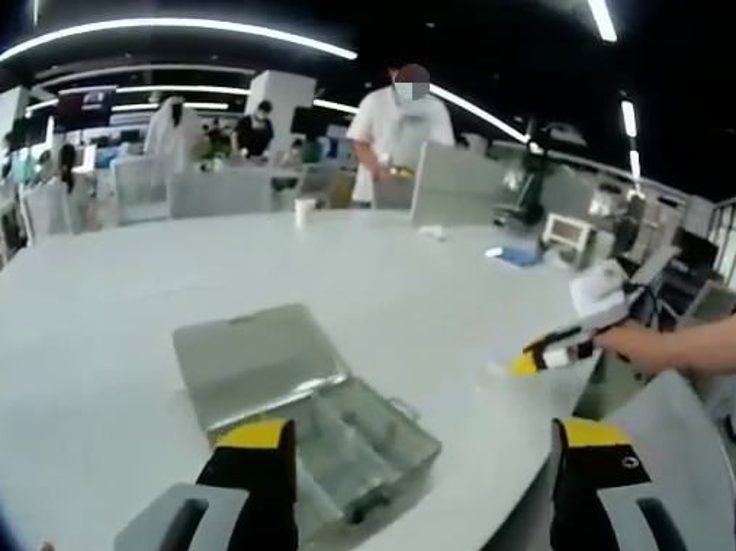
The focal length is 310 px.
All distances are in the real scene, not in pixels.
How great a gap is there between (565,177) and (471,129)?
6.148 feet

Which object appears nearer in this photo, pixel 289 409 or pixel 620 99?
pixel 289 409

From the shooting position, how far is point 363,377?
1.193 ft

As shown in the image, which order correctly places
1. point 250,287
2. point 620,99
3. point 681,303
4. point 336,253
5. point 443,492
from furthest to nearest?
point 620,99, point 681,303, point 336,253, point 250,287, point 443,492

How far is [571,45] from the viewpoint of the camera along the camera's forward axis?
2.03 meters

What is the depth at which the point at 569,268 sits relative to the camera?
983 mm

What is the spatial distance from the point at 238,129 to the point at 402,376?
4152mm

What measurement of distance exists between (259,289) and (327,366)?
0.958 feet

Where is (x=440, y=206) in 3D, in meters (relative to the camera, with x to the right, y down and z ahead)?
(0.307, -0.301, 1.290)

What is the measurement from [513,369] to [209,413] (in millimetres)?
374

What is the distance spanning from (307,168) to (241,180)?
1809 millimetres

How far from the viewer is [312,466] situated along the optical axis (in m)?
0.19

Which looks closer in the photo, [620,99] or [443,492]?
[443,492]

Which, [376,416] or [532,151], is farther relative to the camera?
[532,151]

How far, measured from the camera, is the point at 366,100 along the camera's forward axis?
5.151 feet

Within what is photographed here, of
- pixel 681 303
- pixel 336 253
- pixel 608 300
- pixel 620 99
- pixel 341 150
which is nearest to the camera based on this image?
pixel 608 300

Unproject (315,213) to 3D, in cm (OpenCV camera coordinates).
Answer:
(-22.0, -25.4, 125.7)

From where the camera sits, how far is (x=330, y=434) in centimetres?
23.2

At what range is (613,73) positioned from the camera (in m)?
2.07

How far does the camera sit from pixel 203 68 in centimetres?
410.2

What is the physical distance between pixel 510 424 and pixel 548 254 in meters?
0.96

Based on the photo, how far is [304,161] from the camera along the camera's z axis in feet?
11.76

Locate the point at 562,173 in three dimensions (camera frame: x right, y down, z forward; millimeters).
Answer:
(3328, -1868, 4438)
